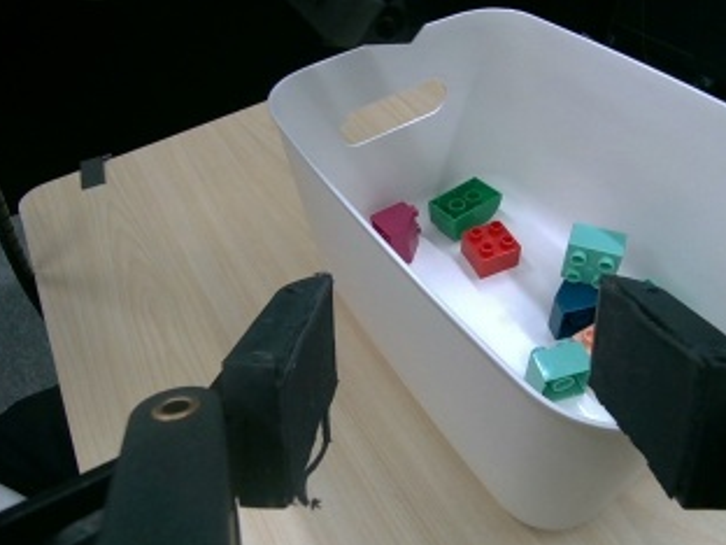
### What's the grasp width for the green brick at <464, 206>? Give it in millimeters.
35 millimeters.

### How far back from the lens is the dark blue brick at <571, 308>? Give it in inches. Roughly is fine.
12 inches.

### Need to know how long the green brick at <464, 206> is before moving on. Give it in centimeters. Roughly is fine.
5 centimeters.

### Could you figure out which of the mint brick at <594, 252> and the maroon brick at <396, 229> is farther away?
The maroon brick.

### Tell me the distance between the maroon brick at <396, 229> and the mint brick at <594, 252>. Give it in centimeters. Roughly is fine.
14 centimeters.

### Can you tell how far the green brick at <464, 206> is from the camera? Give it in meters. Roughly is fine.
0.38 meters.

